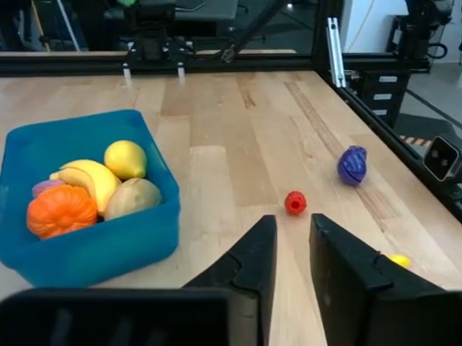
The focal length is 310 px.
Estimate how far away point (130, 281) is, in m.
0.25
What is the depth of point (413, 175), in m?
0.39
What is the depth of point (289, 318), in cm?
22.9
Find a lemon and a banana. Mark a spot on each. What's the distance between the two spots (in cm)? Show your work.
Lemon: at (124, 154), depth ≈ 32.6 cm
Banana: at (84, 173), depth ≈ 30.7 cm
Difference in the image plane ≈ 3.8 cm
Depth difference = 32.6 − 30.7 = 1.9 cm
Distance = √(difference in the image plane² + depth difference²) = √(3.8² + 1.9²) = 4.2 cm
